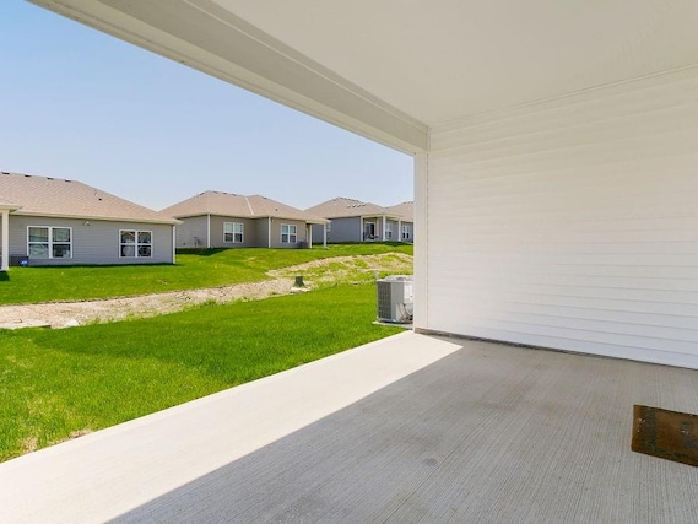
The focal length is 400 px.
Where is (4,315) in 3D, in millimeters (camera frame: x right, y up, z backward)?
(-6324, -994, -7464)

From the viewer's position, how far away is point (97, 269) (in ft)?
43.8

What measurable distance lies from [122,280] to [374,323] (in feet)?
27.6

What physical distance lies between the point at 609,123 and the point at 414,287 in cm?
298

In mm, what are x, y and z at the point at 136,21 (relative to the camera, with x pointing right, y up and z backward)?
(-1249, 1417, -2375)

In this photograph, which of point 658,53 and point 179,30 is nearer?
point 179,30

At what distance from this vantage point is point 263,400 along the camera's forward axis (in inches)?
118

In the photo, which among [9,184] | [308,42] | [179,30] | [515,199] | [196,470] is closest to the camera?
[196,470]

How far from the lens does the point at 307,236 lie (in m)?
24.3

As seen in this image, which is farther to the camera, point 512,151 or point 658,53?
point 512,151

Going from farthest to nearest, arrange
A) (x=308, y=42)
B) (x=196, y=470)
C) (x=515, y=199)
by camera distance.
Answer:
(x=515, y=199) → (x=308, y=42) → (x=196, y=470)

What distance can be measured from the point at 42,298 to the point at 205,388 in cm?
767

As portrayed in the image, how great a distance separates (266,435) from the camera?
243cm

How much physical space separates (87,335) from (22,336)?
3.26 feet

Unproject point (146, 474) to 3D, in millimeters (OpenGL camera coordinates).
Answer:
(-1002, -1053, -1995)

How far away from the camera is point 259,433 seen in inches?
96.3

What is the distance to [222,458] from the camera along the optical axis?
2148 millimetres

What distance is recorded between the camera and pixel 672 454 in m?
2.12

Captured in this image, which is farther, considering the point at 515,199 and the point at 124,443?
the point at 515,199

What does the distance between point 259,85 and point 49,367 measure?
3.59m

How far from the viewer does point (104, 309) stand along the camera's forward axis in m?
8.42

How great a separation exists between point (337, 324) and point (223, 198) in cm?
1815

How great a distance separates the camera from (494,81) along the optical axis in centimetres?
395
